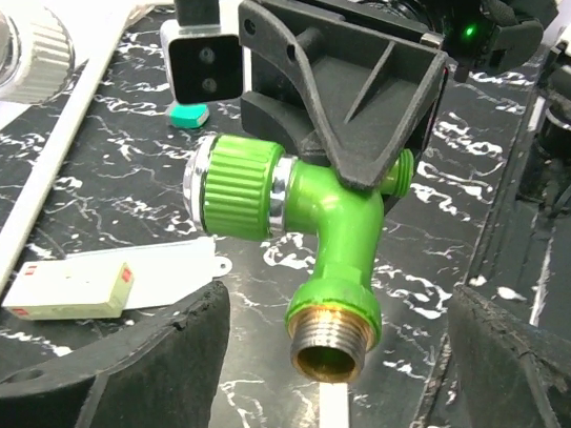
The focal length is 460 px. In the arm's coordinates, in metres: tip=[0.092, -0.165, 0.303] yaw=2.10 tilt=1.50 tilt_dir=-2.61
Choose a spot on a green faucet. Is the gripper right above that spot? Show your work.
Green faucet: at (261, 196)
Spot straight below the gripper: (336, 292)
Gap right in the picture ≈ -0.025 m
Gap up in the picture ≈ 0.026 m
Picture right, in the arm's axes = (cos(yaw), sin(yaw)) = (cos(2.10), sin(2.10)) = (-0.505, 0.863)
Picture up, in the arm's axes = (-sin(yaw), cos(yaw)) = (-0.863, -0.505)
Move = gap right · picture right + gap up · picture up = -0.025 · (-0.505, 0.863) + 0.026 · (-0.863, -0.505) = (-0.010, -0.035) m
Target = tip + move = (0.092, -0.165) + (-0.010, -0.035) = (0.082, -0.200) m
Length of the move = √((-0.010)² + (-0.035)²) = 0.036 m
Lined up (within 0.02 m)? 0.036 ≥ 0.02, so no
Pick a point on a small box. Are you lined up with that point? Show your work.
Small box: at (78, 288)
Spot straight below the gripper: (336, 292)
Gap right in the picture ≈ -0.266 m
Gap up in the picture ≈ 0.146 m
Picture right, in the arm's axes = (cos(yaw), sin(yaw)) = (cos(2.10), sin(2.10)) = (-0.505, 0.863)
Picture up, in the arm's axes = (-sin(yaw), cos(yaw)) = (-0.863, -0.505)
Move = gap right · picture right + gap up · picture up = -0.266 · (-0.505, 0.863) + 0.146 · (-0.863, -0.505) = (0.008, -0.303) m
Target = tip + move = (0.092, -0.165) + (0.008, -0.303) = (0.100, -0.468) m
Length of the move = √(0.008² + (-0.303)²) = 0.303 m
Lined up (within 0.02 m)? 0.303 ≥ 0.02, so no
